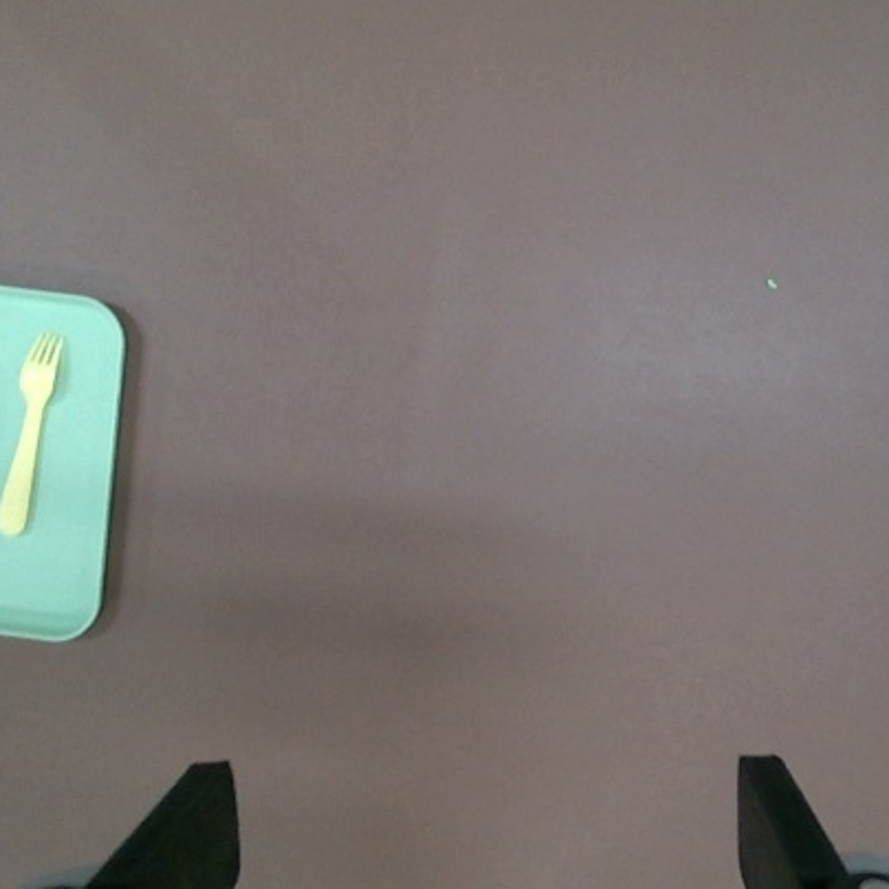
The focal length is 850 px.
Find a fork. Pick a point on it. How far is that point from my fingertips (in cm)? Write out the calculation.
Where the fingertips would meet: pixel (488, 773), depth ≈ 16.4 cm
Fork: pixel (42, 361), depth ≈ 64.4 cm
Forward = object depth - fingertip depth = 64.4 - 16.4 = 48.0 cm
Right of the fingertips ≈ -37.2 cm
Down from the fingertips ≈ -13.7 cm
Total distance = √(forward² + right² + down²) = √(48.0² + (-37.2)² + (-13.7)²) = 62.3 cm
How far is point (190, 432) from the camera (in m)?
0.651
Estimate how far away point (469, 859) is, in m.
0.671
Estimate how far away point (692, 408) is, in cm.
64.5
